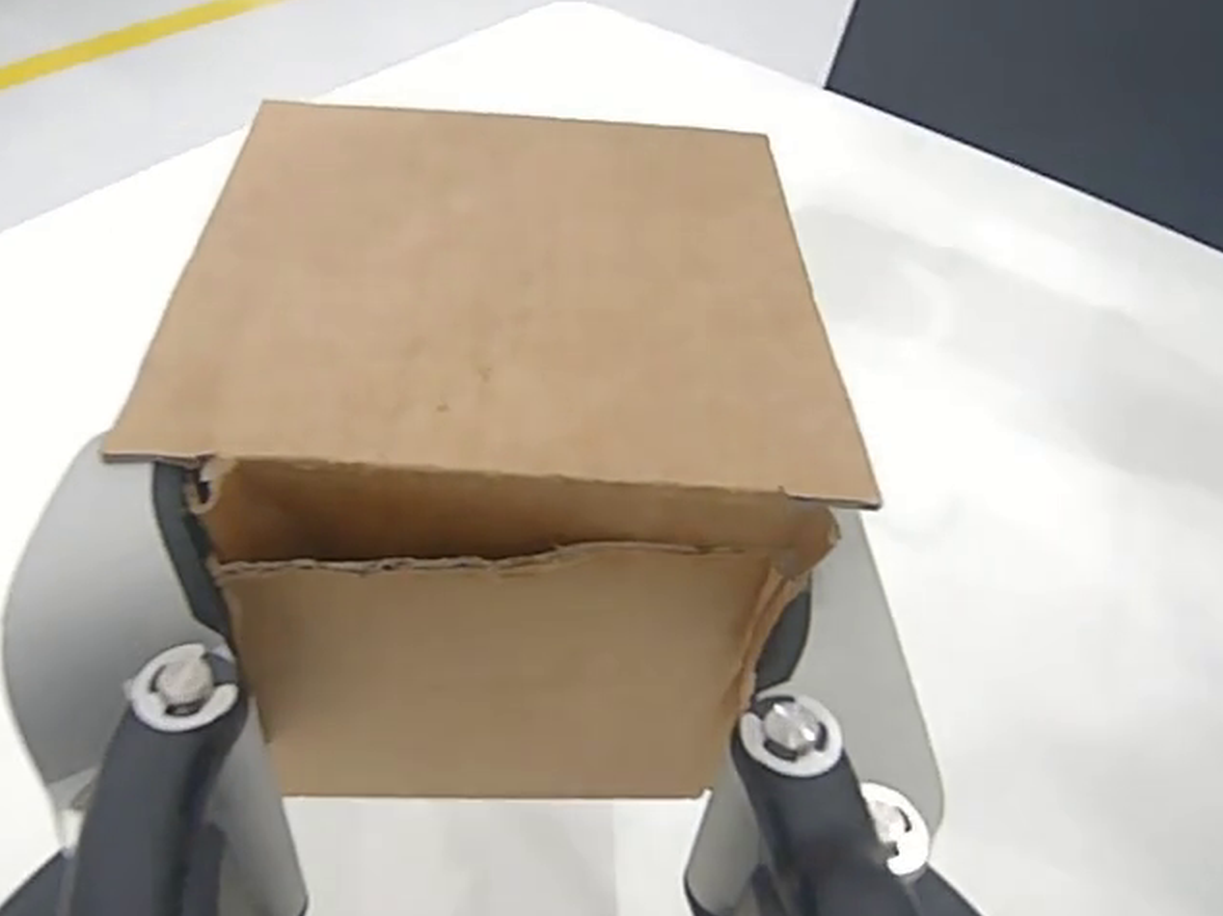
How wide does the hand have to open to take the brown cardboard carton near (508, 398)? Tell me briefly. Something like 0.08 m.
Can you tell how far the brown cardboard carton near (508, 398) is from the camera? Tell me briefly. The brown cardboard carton near (508, 398) sits about 0.11 m away.
